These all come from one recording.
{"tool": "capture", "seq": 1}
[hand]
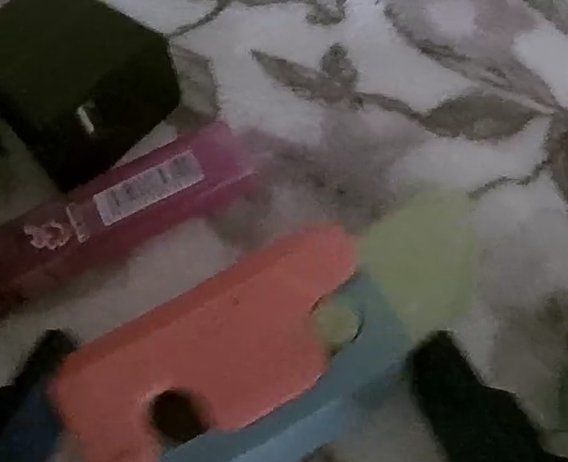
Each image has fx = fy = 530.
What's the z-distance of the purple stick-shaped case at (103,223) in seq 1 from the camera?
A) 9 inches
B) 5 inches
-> B) 5 inches
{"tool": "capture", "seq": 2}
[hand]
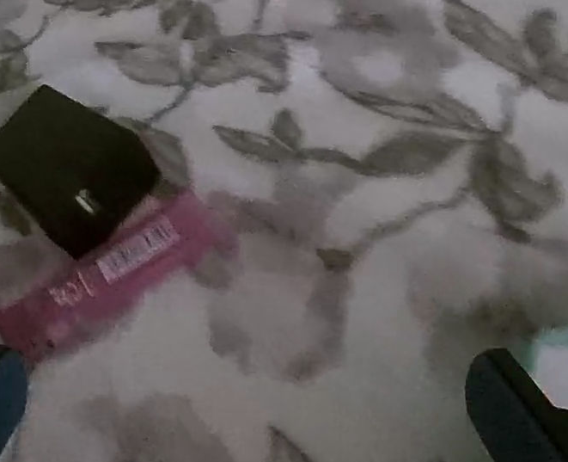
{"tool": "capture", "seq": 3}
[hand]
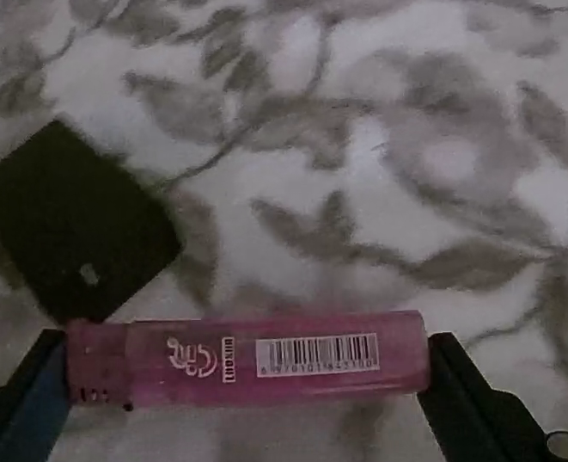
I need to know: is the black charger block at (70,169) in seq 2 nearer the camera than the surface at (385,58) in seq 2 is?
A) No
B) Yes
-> B) Yes
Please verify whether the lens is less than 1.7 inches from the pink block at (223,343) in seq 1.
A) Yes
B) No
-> B) No
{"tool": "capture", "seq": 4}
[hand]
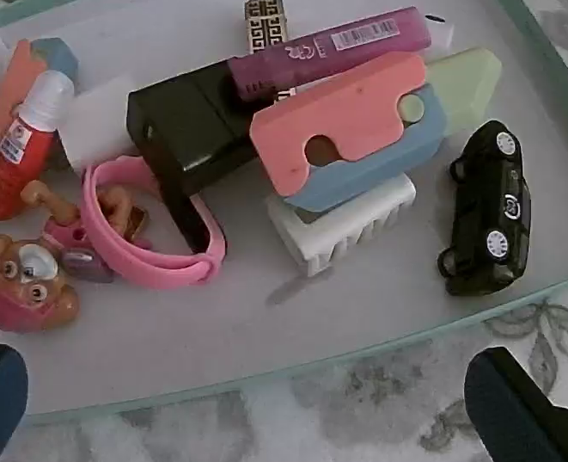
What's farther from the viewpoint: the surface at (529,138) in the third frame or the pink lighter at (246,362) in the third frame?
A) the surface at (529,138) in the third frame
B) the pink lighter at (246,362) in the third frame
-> A) the surface at (529,138) in the third frame
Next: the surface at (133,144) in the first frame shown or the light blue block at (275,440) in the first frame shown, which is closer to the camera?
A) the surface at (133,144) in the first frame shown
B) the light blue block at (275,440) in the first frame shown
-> B) the light blue block at (275,440) in the first frame shown
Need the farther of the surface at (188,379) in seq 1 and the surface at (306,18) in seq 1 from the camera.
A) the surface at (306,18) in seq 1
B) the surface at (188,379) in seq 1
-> A) the surface at (306,18) in seq 1
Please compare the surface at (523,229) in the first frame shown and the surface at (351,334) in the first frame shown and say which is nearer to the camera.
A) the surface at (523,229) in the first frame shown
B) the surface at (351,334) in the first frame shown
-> B) the surface at (351,334) in the first frame shown
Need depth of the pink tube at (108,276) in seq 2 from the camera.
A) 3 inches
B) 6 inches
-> B) 6 inches
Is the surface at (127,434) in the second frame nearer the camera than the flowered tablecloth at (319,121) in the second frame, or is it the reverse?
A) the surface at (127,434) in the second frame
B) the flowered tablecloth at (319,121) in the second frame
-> A) the surface at (127,434) in the second frame
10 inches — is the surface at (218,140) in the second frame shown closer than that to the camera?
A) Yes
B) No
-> A) Yes
